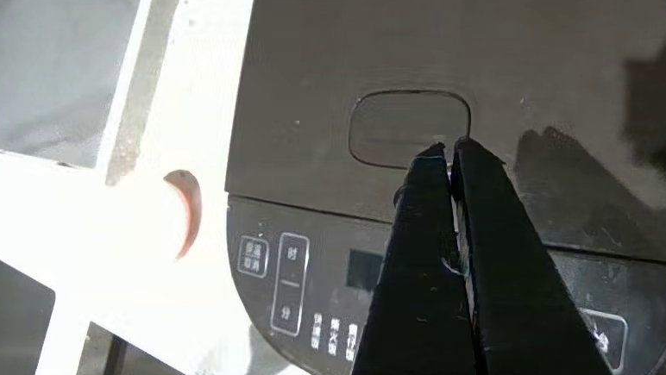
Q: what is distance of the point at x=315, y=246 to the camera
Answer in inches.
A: 10 in
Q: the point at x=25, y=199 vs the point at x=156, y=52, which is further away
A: The point at x=25, y=199
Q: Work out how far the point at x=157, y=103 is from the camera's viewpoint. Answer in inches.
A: 29 in
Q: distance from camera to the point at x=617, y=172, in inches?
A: 7 in
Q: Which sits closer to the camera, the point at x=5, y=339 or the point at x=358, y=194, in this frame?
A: The point at x=358, y=194
